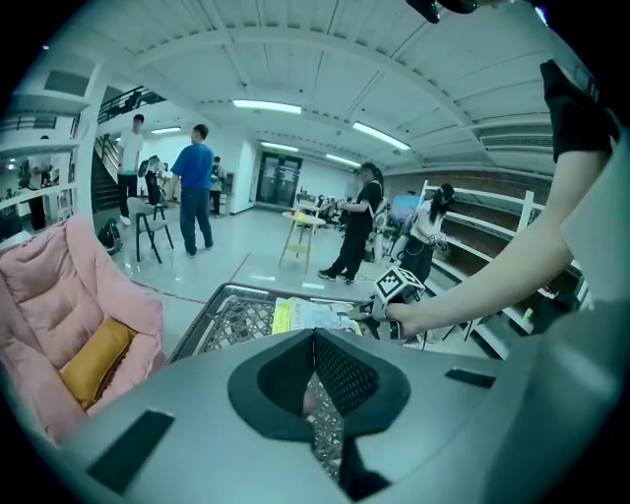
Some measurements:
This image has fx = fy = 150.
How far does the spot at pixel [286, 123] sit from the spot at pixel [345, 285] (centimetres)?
435 centimetres.
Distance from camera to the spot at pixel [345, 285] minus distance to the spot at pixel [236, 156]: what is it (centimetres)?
-168 centimetres.
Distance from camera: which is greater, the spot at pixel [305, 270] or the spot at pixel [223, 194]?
The spot at pixel [223, 194].
